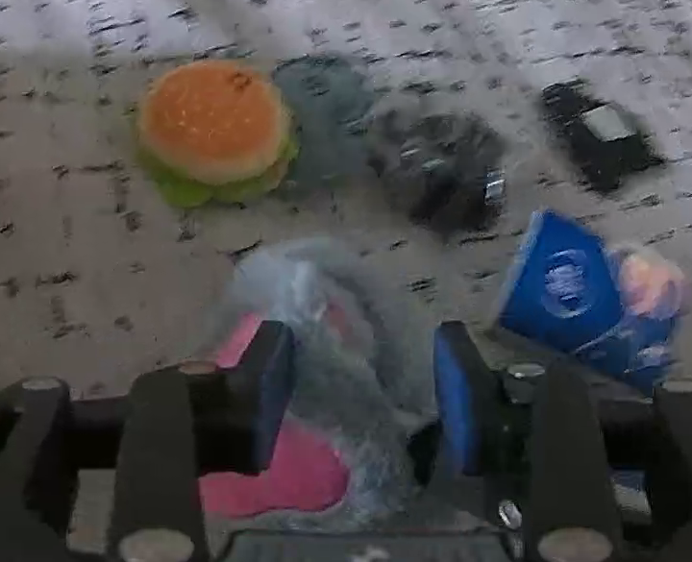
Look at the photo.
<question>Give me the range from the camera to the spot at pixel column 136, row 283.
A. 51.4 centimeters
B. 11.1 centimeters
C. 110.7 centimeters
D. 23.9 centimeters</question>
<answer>D</answer>
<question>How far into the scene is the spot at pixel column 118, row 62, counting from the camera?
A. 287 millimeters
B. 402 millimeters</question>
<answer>A</answer>
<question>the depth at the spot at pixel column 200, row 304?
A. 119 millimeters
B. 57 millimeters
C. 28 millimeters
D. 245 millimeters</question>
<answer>D</answer>
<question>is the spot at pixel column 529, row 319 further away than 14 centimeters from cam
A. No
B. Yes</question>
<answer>B</answer>
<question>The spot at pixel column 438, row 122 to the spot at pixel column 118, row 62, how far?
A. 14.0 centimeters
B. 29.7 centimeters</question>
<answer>A</answer>
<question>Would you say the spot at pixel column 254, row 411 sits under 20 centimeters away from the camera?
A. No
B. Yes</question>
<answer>B</answer>
